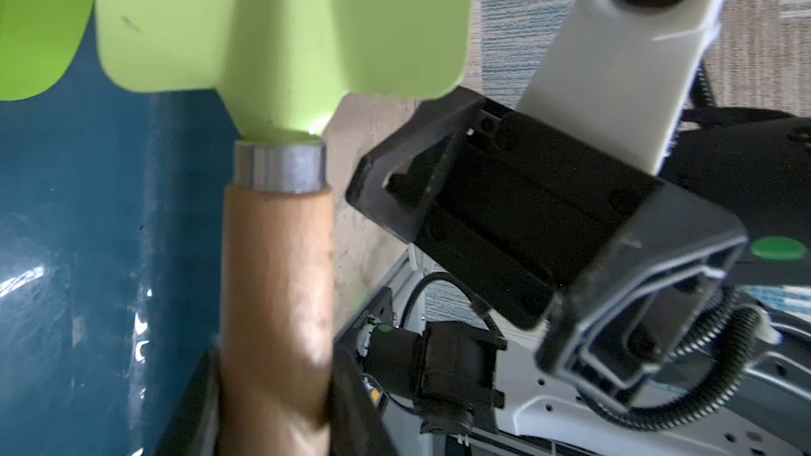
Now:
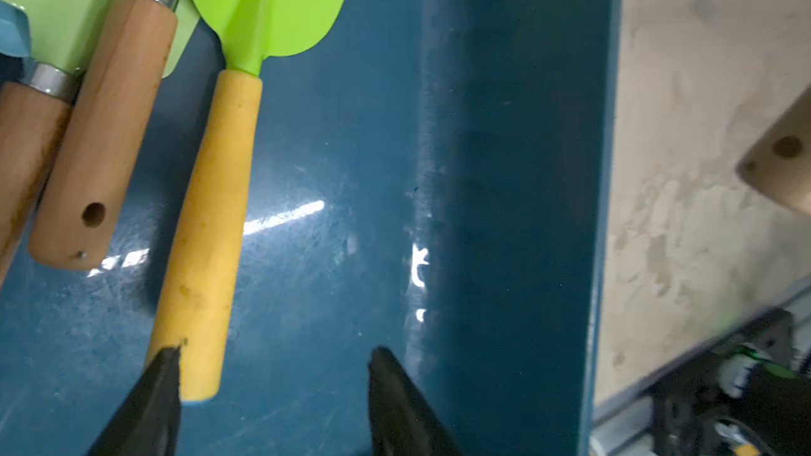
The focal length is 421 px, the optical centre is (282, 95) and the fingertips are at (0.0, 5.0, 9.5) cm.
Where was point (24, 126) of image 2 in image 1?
out of view
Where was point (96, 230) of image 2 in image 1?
out of view
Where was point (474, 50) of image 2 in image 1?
[189, 102]
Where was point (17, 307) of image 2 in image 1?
out of view
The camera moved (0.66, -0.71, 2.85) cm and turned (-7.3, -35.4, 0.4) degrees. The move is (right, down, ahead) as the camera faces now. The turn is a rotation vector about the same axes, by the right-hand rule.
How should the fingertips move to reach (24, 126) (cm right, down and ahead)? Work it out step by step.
Same point in image 1: out of view, so can't triangulate
Depth by eye ≈ 12.1 cm
Right of the camera = (x − centre x) × depth ÷ focal length = (24 − 282) × 12.1 ÷ 421 = -7.4 cm
Down from the camera = (y − centre y) × depth ÷ focal length = (126 − 95) × 12.1 ÷ 421 = 0.9 cm
Offset = (right, down, depth) − fingertips = (-7.4, 0.9, 12.1) − (0.0, 5.0, 9.5) = (-7.4, -4.1, 2.6) cm
Between the fingers? no
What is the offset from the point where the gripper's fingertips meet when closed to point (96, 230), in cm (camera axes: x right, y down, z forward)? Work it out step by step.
Same point in image 1: out of view, so can't triangulate
Depth by eye ≈ 12.5 cm
Right of the camera ≈ -5.5 cm
Down from the camera ≈ 3.8 cm
Offset = (right, down, depth) − fingertips = (-5.5, 3.8, 12.5) − (0.0, 5.0, 9.5) = (-5.5, -1.2, 3.0) cm
Between the fingers? no
